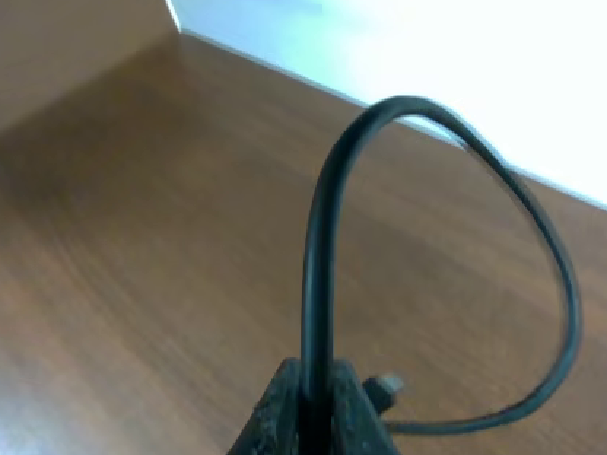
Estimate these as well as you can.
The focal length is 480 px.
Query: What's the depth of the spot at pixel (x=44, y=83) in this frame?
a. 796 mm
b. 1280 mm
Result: a
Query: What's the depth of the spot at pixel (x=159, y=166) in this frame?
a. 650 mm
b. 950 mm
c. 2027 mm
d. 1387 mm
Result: a
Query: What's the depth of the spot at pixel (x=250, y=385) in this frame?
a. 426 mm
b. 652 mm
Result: a
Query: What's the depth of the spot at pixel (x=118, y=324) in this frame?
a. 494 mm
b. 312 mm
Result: a
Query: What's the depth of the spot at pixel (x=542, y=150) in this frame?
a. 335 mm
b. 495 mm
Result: b
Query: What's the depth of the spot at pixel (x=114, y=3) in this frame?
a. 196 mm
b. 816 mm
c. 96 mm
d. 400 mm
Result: b
